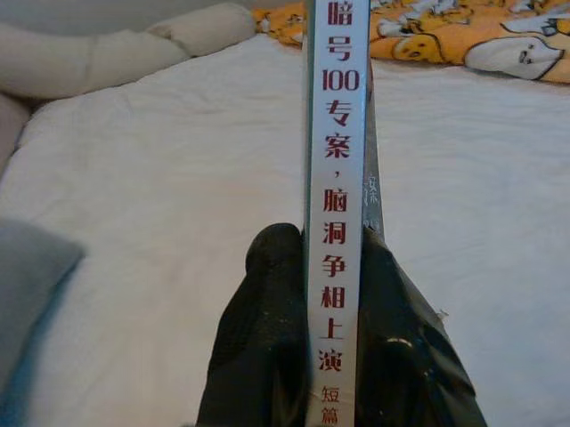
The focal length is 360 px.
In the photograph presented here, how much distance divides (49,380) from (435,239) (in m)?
0.402

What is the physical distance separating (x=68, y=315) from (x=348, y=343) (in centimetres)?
41.7

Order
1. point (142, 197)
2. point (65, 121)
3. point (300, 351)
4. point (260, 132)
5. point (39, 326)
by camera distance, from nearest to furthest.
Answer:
point (300, 351)
point (39, 326)
point (142, 197)
point (260, 132)
point (65, 121)

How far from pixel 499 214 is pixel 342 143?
0.402 m

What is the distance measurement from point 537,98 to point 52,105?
3.718ft

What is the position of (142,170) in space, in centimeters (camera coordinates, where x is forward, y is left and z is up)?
(61.6, 24.9, 8.2)

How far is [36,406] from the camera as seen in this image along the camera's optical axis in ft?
1.025

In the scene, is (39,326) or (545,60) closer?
(39,326)

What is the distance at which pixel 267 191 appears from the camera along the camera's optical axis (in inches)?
19.92

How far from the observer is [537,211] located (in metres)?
0.393

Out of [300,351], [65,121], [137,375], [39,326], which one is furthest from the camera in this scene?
[65,121]

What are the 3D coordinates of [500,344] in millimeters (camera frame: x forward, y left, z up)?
(300, -178, -106)

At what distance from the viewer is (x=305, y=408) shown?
2.69 inches

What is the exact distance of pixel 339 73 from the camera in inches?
2.60

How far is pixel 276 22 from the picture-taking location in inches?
44.70

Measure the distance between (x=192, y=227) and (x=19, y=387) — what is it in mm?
235

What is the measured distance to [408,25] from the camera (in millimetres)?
773

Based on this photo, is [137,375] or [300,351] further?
[137,375]

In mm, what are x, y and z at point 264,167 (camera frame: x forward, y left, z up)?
(554, 35, 77)

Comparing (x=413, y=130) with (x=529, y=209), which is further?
(x=413, y=130)

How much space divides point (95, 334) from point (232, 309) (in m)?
0.358

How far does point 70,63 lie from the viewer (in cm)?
94.2

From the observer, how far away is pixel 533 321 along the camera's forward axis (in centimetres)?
30.9
